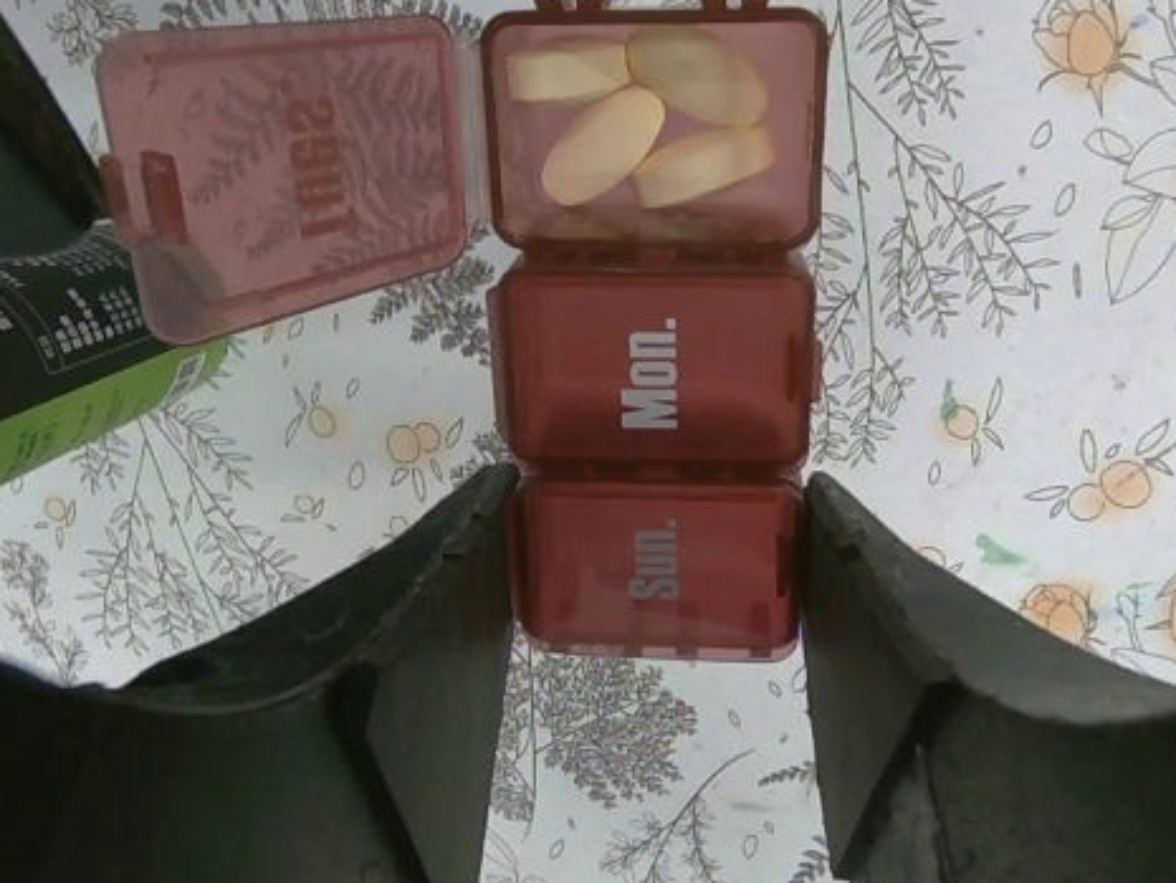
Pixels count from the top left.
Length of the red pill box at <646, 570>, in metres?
approximately 0.037 m

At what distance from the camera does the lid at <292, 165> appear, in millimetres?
approximately 94 mm

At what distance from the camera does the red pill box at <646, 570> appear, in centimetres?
approximately 13.0 cm

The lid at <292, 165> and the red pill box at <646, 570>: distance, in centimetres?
approximately 6.7 cm

